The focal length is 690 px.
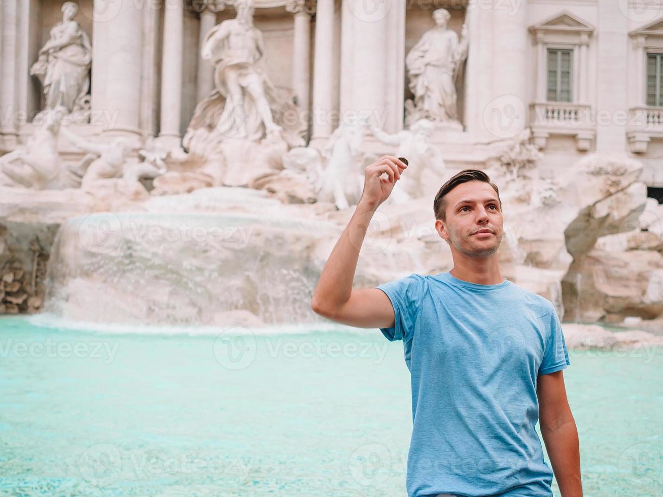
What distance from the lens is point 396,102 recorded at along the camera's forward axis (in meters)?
15.7

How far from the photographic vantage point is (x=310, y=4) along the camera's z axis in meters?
16.5

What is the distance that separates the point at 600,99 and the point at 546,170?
2231 mm

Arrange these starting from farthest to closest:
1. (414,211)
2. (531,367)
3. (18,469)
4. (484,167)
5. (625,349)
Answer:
1. (484,167)
2. (414,211)
3. (625,349)
4. (18,469)
5. (531,367)

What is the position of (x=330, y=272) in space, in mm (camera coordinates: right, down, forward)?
(-2, 54, 1585)

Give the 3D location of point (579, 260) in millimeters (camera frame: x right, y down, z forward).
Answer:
(4103, 206, 11481)

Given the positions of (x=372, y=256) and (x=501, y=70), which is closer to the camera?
(x=372, y=256)

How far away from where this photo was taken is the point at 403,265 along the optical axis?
8.43 m

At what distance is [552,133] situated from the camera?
16319 mm

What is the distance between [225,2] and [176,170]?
185 inches

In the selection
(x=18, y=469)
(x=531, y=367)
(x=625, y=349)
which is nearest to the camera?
(x=531, y=367)

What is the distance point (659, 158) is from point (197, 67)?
1152cm

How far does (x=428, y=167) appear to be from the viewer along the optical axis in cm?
1137

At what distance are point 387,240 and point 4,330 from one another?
4.73 m

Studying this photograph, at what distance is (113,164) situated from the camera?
41.3ft

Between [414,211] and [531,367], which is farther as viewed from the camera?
[414,211]

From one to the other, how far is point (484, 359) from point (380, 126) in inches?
546

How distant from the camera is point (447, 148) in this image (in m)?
15.6

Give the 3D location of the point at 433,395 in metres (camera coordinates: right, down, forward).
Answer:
(0.24, 0.34, 1.61)

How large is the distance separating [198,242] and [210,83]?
9326mm

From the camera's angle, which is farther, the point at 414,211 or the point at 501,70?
the point at 501,70

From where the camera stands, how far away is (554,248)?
952cm

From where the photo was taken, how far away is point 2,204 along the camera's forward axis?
975 cm
